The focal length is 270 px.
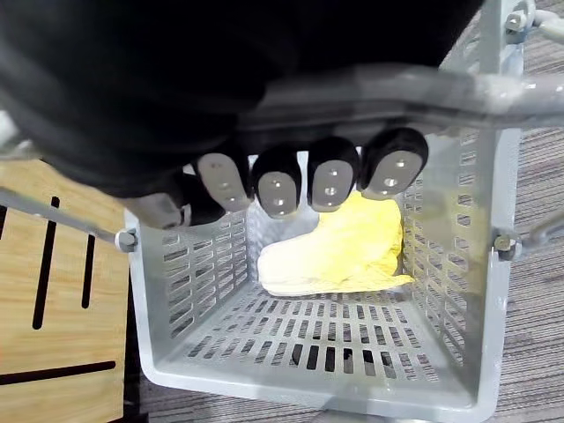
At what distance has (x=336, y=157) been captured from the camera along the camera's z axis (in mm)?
76

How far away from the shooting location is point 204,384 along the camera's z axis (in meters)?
0.23

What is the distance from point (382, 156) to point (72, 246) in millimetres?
709

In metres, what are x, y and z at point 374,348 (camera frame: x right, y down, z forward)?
(0.092, 0.118, 0.248)

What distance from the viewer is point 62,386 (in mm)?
491

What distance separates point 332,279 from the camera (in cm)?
33.8

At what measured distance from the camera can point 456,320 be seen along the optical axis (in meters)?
0.21

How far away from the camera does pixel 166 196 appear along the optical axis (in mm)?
83

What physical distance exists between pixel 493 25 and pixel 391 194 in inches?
5.58

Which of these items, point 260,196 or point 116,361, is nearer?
point 260,196

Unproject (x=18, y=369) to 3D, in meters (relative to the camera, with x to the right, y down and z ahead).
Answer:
(-0.429, 0.248, 0.434)

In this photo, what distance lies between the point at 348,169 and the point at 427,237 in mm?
231

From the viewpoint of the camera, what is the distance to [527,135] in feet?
1.91

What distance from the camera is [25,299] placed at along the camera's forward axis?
477 millimetres

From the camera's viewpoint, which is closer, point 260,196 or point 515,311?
point 260,196

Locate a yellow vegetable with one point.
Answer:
(344, 252)

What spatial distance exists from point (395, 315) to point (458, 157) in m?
0.18

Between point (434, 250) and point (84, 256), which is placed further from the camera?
point (84, 256)
